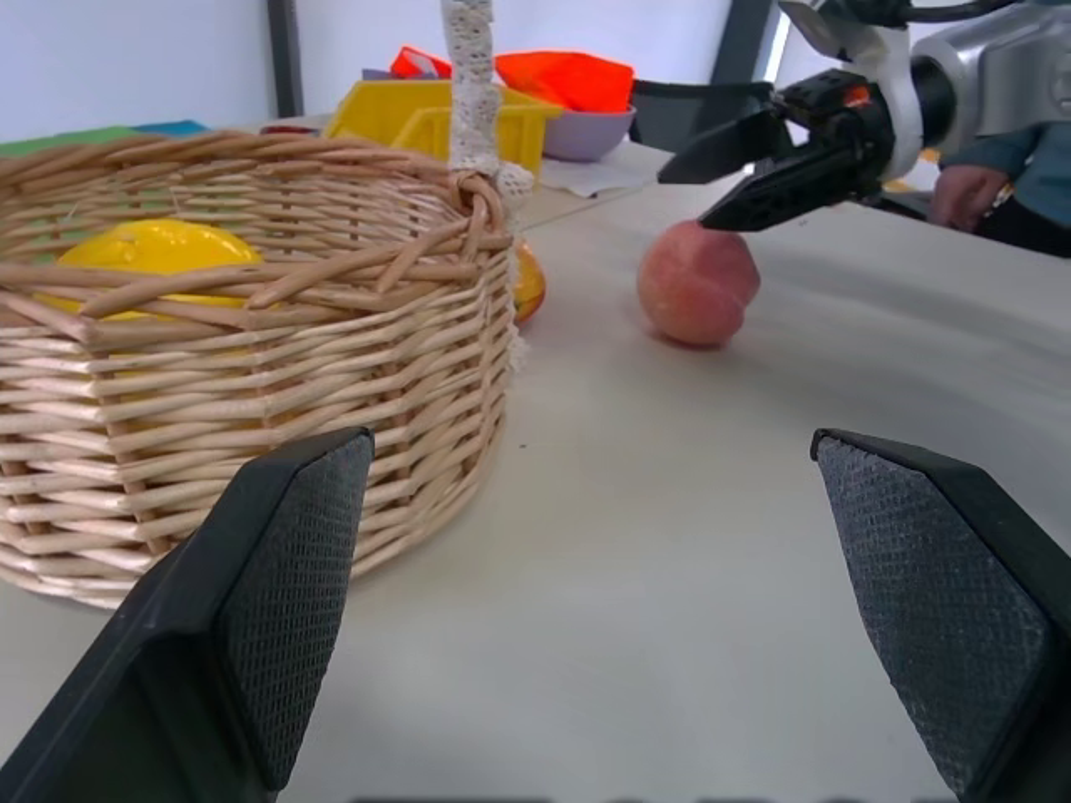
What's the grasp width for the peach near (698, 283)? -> 0.061 metres.
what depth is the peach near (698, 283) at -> 0.341 metres.
